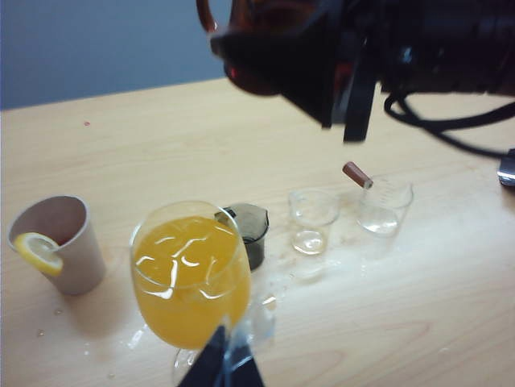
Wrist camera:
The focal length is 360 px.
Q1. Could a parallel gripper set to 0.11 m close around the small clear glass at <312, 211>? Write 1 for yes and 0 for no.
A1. 1

